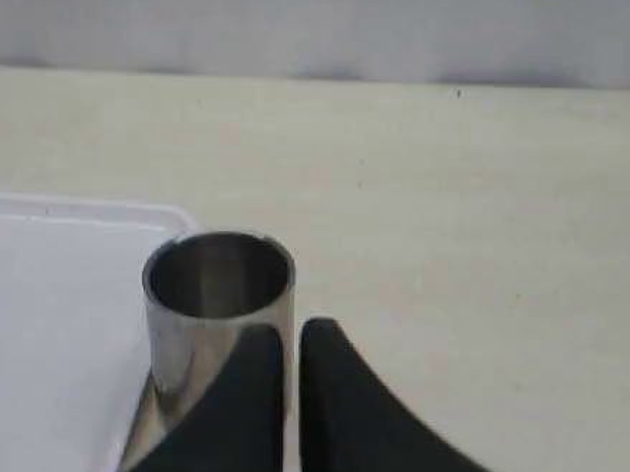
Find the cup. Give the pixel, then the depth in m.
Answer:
(217, 309), 0.378 m

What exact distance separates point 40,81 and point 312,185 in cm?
31.0

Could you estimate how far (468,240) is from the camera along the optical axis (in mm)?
487

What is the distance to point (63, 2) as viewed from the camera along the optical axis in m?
0.666

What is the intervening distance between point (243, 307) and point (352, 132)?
0.903 feet

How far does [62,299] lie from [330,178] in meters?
0.224

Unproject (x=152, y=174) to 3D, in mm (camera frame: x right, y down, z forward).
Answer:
(-124, -47, 534)

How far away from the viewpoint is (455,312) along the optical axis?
0.427 meters

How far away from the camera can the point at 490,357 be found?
0.399m

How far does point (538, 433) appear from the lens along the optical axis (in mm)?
357

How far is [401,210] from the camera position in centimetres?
51.4

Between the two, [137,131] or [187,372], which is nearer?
[187,372]

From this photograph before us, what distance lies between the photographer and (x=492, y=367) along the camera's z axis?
392 millimetres

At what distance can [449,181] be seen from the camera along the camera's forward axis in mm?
552

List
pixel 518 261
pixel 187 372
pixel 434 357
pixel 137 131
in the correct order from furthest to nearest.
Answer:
pixel 137 131 > pixel 518 261 > pixel 434 357 > pixel 187 372

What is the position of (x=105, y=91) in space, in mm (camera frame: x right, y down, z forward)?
(-197, -136, 650)

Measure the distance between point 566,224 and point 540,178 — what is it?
62 mm

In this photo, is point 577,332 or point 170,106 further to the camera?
point 170,106
